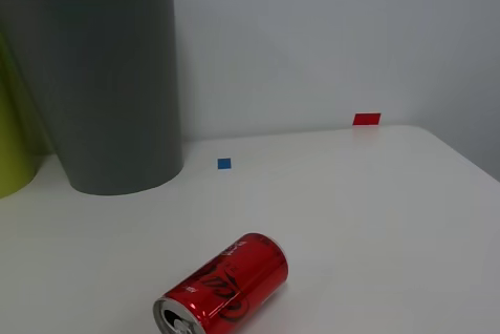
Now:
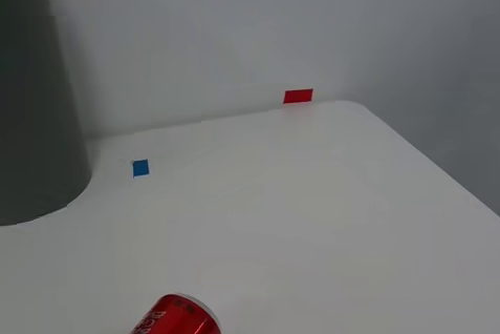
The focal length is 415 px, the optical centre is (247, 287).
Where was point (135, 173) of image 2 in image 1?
[219, 167]
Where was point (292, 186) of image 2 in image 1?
[357, 184]
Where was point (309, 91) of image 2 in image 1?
[377, 116]
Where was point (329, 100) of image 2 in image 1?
[396, 125]
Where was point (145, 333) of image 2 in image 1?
[229, 253]
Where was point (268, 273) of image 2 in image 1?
[331, 243]
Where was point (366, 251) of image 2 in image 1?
[420, 235]
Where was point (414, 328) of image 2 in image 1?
[459, 291]
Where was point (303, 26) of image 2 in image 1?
[377, 58]
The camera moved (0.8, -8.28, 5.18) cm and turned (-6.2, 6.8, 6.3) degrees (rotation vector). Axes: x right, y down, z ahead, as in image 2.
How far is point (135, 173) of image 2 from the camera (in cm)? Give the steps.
In image 1: (219, 167)
Lens distortion: small
Corrected for the turn = (219, 167) rotated by (6.2, -6.8, -6.3) degrees = (150, 121)
Shift in y = 121 - 173 = -52 px
Pixels from centre = 121 - 287 = -166 px
Depth = (focal length * move down - pixels from centre * move ahead) / shift = (415 * (-8.28) - (-166) * 5.18) / (-52) = (-3436.2 - (-859.88)) / (-52) = -2576.32 / (-52) = 49.5 cm
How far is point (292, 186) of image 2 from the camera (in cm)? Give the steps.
In image 1: (357, 184)
Lens distortion: small
Corrected for the turn = (357, 184) rotated by (6.2, -6.8, -6.3) degrees = (294, 129)
Shift in y = 129 - 186 = -57 px
Pixels from centre = 129 - 287 = -158 px
Depth = (focal length * move down - pixels from centre * move ahead) / shift = (415 * (-8.28) - (-158) * 5.18) / (-57) = (-3436.2 - (-818.44)) / (-57) = -2617.76 / (-57) = 45.9 cm
